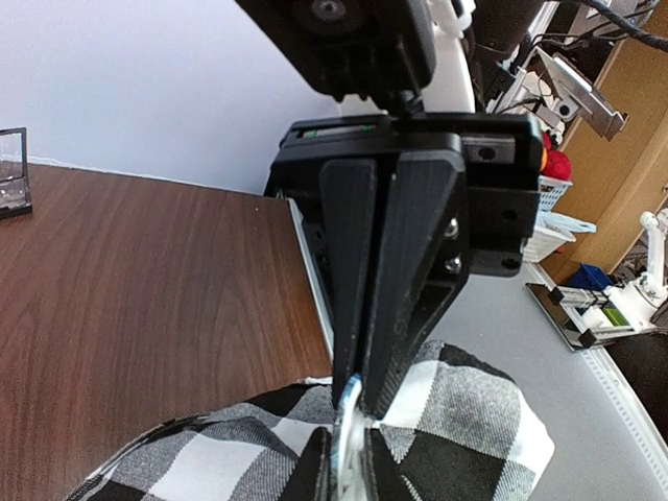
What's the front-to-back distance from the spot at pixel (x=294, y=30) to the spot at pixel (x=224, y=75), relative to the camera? 34.3 centimeters
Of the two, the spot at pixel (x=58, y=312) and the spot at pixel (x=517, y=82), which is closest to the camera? the spot at pixel (x=58, y=312)
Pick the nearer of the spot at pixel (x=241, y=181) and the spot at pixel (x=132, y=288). the spot at pixel (x=132, y=288)
